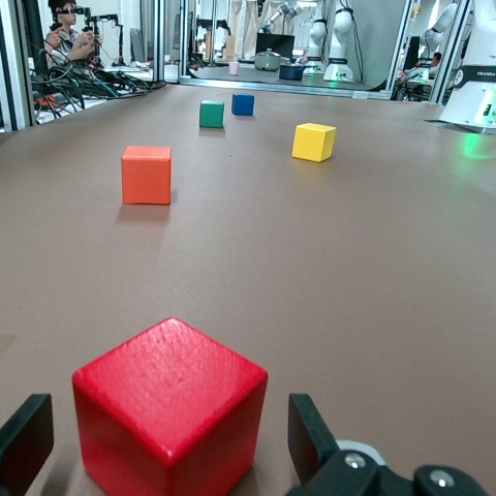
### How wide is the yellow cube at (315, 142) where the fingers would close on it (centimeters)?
6.1 cm.

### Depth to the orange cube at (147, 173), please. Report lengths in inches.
15.8 in.

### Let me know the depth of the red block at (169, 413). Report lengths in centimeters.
11.6 cm.

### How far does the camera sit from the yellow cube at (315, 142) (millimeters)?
612 mm.

